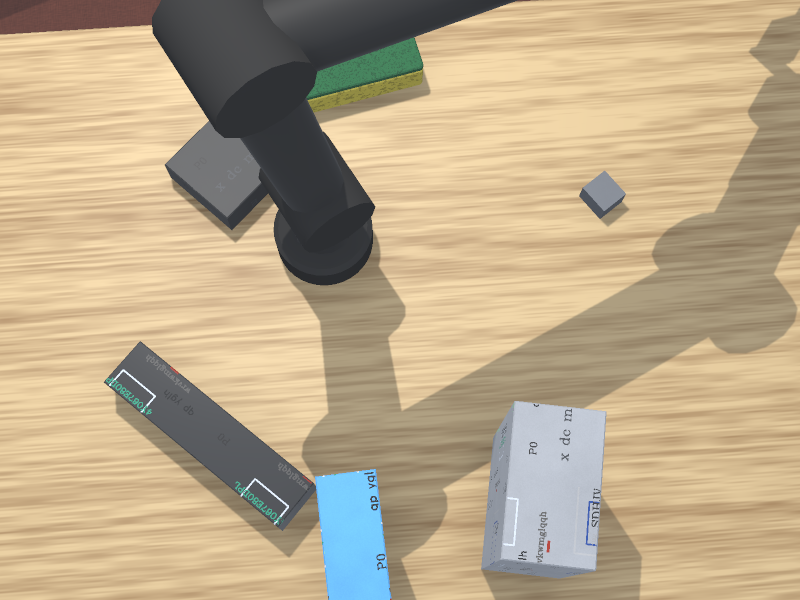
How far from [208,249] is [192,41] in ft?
1.228

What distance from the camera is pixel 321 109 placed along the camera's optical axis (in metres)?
0.932

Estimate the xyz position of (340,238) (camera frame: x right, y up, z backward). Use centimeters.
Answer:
(-4.3, 4.5, -81.4)

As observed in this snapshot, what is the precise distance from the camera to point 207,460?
0.819 meters

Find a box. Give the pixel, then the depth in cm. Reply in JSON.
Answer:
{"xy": [545, 491], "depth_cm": 69.8}

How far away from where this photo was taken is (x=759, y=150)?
0.929 metres

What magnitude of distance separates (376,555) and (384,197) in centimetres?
34.6

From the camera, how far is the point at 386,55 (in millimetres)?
914

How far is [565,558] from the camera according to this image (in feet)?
2.255

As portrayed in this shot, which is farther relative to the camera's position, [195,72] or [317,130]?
[317,130]

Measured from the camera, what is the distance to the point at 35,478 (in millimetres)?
852

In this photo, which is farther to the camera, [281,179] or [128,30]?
[128,30]

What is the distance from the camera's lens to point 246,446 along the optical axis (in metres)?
0.822

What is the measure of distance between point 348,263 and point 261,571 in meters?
0.241

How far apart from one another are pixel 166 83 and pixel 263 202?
13.6 cm

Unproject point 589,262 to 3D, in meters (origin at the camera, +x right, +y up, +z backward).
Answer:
(0.152, 0.030, -0.902)

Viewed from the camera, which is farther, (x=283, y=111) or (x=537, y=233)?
(x=537, y=233)

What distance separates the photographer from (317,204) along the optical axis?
75.6 centimetres
